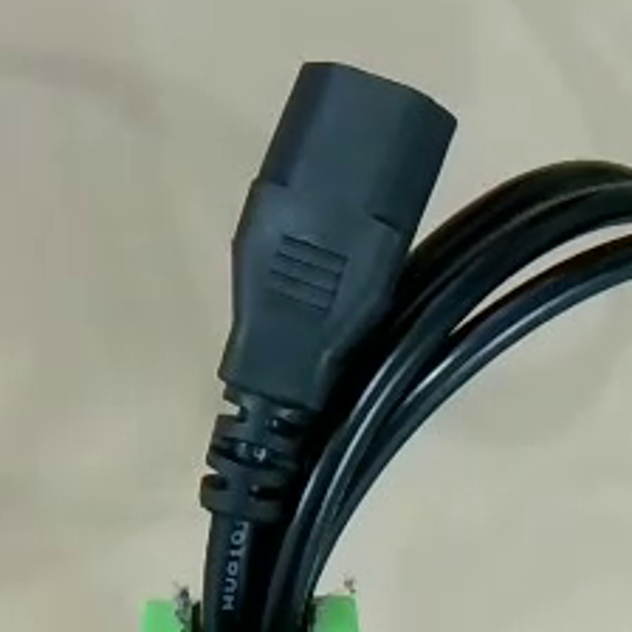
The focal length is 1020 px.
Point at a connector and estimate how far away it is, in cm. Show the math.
Pixel: (345, 184)
Edge pixels: (260, 395), (385, 80)
Size in the image = √((385 − 260)² + (395 − 80)²) = 339 px
Actual size ≈ 4.5 cm
Depth = focal length × actual size / size in the image = 1020 × 4.5 / 339 = 13.5 cm
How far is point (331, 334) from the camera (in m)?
0.135
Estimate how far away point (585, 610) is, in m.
0.342
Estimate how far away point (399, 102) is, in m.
0.129
